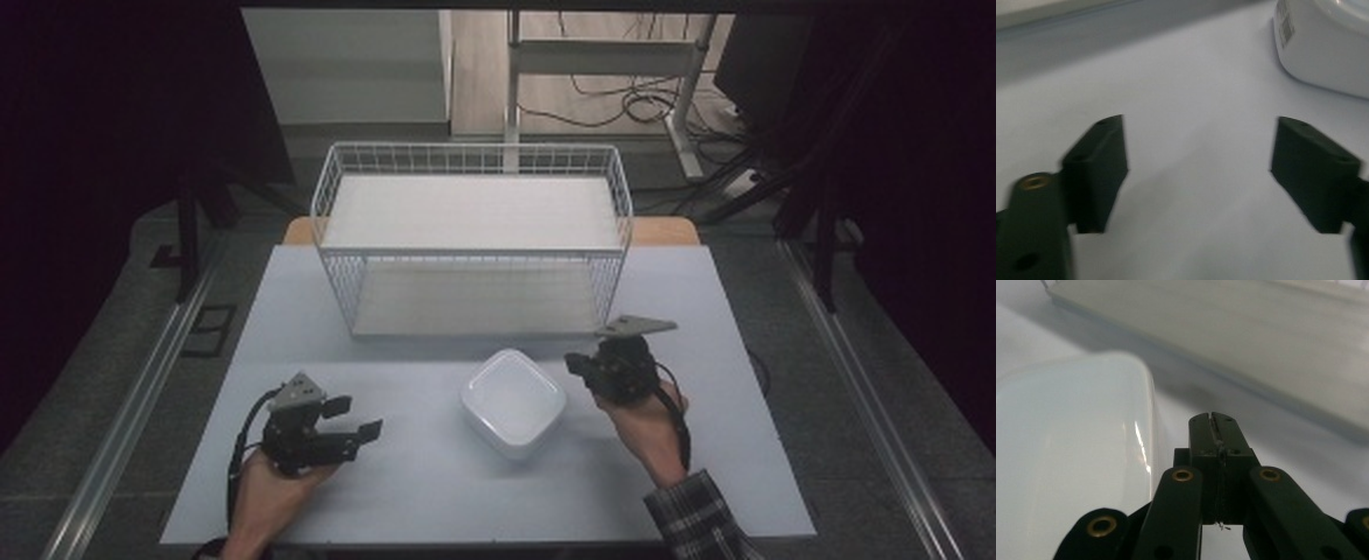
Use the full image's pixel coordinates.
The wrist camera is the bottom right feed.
**How far apart are the point at column 1179, row 292 and the basket floor seen at column 1268, row 344 in real space, point to point?
A. 12.8 centimeters B. 24.8 centimeters**
A

**depth of the basket floor seen at column 1268, row 344
A. 10.5 centimeters B. 4.9 centimeters C. 48.2 centimeters D. 22.5 centimeters**
D

**Can you tell how far the point at column 1169, row 442 is from the camera?
A. 9.4 centimeters B. 43.4 centimeters C. 20.2 centimeters D. 4.4 centimeters**
C

